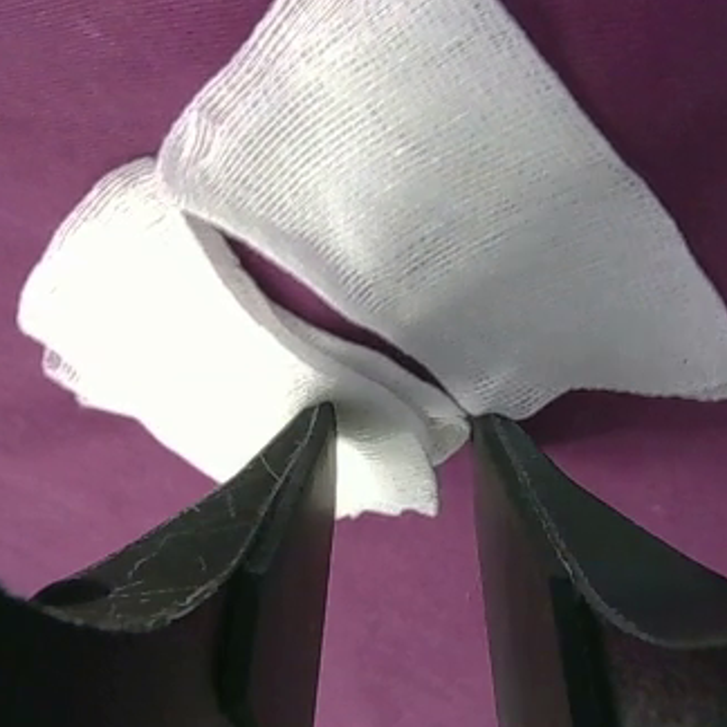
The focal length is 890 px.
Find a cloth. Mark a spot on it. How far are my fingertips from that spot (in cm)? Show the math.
Where the fingertips would meet: at (402, 430), depth ≈ 14.9 cm
Cloth: at (151, 321), depth ≈ 14.5 cm
Forward = object depth − fingertip depth = 14.5 − 14.9 = -0.4 cm
Right of the fingertips ≈ -4.1 cm
Down from the fingertips ≈ -1.8 cm
Total distance = √(forward² + right² + down²) = √((-0.4)² + (-4.1)² + (-1.8)²) = 4.5 cm
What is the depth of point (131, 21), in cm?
11.5
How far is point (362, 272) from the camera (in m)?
0.121
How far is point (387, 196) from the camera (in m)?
0.112
